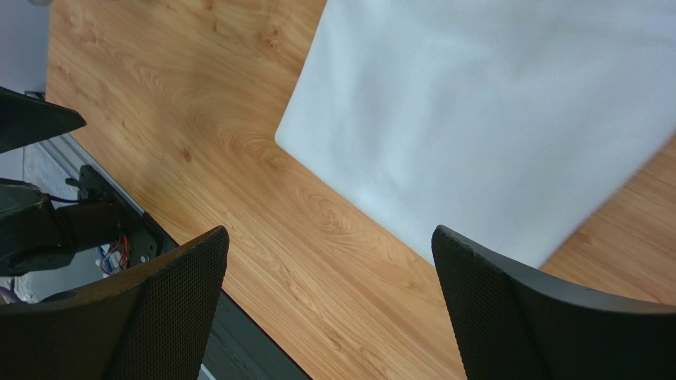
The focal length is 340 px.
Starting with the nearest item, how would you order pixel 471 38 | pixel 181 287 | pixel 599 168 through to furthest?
pixel 181 287 < pixel 599 168 < pixel 471 38

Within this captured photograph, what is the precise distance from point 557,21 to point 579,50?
0.068 ft

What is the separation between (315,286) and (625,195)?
24.2cm

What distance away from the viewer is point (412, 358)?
0.281m

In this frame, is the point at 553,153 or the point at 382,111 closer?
the point at 553,153

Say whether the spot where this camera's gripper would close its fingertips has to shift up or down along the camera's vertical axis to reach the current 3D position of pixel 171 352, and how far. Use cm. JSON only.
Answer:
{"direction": "down", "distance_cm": 2.9}

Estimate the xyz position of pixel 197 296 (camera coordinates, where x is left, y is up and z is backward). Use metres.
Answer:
(0.046, -0.036, -0.114)

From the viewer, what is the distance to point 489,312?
94mm

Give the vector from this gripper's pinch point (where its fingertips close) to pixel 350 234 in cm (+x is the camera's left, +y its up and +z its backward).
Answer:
(-1.5, -2.2, -14.2)

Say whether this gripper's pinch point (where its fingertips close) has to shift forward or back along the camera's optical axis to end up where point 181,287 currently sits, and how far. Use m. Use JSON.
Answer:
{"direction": "back", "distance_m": 0.047}

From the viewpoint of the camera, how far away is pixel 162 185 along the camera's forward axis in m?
0.423

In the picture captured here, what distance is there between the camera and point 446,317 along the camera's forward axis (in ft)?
0.851

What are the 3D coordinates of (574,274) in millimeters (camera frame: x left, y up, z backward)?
(-151, -53, -211)

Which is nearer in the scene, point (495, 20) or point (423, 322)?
point (495, 20)

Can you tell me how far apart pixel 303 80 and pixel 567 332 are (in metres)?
0.243

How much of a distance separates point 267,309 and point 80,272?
44.1 cm

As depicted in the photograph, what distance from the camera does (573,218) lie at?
20.5 centimetres

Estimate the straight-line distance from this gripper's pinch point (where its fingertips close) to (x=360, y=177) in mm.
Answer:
118

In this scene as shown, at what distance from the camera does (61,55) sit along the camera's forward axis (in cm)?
50.0

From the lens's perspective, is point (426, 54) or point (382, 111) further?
point (382, 111)

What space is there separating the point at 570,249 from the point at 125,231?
19.92 inches

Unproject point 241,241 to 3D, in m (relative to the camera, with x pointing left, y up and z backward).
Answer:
(0.099, -0.056, -0.364)

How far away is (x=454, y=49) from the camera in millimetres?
224

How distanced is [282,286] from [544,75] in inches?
11.13

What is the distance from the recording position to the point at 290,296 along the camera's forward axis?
34.1cm

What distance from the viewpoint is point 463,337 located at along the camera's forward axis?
0.371ft

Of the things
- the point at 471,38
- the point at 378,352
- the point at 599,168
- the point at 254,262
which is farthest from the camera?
the point at 254,262
